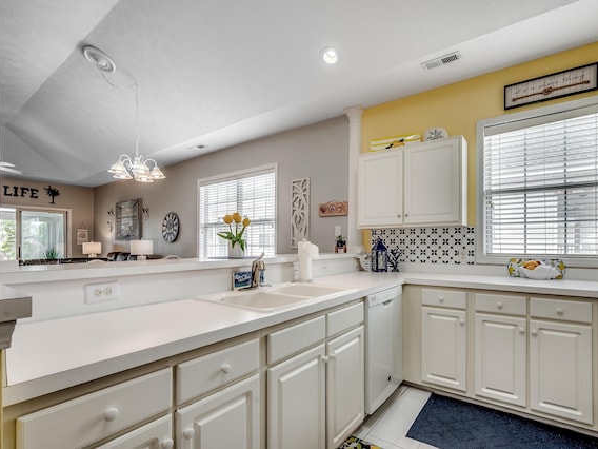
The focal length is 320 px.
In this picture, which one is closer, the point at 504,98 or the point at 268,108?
the point at 504,98

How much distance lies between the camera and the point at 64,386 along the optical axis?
31.4 inches

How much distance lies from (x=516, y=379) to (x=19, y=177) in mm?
9743

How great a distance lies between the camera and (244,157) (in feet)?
15.9

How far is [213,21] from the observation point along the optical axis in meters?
2.69

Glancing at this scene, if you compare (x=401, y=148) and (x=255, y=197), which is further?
(x=255, y=197)

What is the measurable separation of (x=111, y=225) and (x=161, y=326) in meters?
7.85

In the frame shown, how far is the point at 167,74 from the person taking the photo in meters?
3.52

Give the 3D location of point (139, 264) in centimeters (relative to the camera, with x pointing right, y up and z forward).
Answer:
(-78, -19, 160)

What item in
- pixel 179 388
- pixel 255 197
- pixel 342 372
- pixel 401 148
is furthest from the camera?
pixel 255 197

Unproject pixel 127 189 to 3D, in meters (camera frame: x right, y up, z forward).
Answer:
(-3.87, 0.80, 7.43)

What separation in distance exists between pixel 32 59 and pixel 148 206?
320 cm

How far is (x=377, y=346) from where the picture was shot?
2173mm

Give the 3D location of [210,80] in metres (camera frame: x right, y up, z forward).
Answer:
(-0.92, 1.50, 3.38)

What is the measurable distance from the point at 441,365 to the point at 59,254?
9.12 m

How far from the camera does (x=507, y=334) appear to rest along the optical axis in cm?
214

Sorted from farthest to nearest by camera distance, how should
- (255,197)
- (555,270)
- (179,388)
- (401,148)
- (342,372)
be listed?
(255,197)
(401,148)
(555,270)
(342,372)
(179,388)

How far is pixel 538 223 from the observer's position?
259 cm

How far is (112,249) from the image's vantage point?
26.1 ft

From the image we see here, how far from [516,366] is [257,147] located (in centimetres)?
389

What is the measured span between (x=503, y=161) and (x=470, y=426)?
2.10 metres

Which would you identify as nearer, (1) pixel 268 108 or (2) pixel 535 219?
(2) pixel 535 219

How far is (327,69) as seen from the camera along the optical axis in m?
2.80
